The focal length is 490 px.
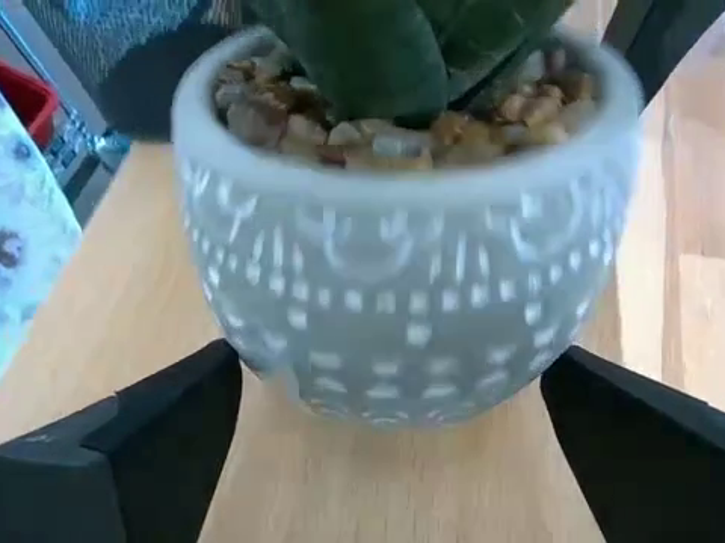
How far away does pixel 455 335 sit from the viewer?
0.07 meters

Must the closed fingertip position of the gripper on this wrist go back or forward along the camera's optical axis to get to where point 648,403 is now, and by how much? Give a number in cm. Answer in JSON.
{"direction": "back", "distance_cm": 3.5}

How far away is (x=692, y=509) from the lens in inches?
2.62

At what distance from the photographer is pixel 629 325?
315mm

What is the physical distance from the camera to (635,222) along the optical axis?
0.36m

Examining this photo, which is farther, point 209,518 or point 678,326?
point 678,326

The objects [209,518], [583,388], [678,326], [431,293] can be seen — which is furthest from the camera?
[678,326]

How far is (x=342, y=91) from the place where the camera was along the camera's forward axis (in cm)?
7.7

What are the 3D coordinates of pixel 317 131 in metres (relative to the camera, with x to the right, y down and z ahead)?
(-0.007, -0.023, 0.079)

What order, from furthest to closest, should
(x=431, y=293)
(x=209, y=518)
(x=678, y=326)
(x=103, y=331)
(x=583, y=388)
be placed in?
(x=678, y=326), (x=103, y=331), (x=209, y=518), (x=583, y=388), (x=431, y=293)

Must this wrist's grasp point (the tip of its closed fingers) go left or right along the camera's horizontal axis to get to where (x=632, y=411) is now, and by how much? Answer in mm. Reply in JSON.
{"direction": "right", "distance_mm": 35}

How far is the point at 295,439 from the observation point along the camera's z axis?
151mm

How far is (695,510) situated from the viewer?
0.217 feet

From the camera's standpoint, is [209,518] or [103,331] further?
[103,331]

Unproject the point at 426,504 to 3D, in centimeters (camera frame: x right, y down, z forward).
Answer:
(1.8, 6.7, 13.9)

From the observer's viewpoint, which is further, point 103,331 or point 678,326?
point 678,326

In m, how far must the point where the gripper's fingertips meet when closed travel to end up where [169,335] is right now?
0.10

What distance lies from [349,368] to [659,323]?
307mm

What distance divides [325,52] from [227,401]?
6.3 centimetres

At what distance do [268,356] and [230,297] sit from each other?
12 mm

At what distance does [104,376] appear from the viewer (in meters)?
0.17

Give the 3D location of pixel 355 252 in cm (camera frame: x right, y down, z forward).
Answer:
(-0.1, -0.3, 6.6)

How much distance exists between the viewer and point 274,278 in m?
0.07

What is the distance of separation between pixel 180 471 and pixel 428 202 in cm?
5.4

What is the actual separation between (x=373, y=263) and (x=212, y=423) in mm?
43

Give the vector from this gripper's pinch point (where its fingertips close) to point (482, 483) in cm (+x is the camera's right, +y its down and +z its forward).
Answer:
(2.7, 4.2, 3.2)

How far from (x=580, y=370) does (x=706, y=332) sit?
28.0cm
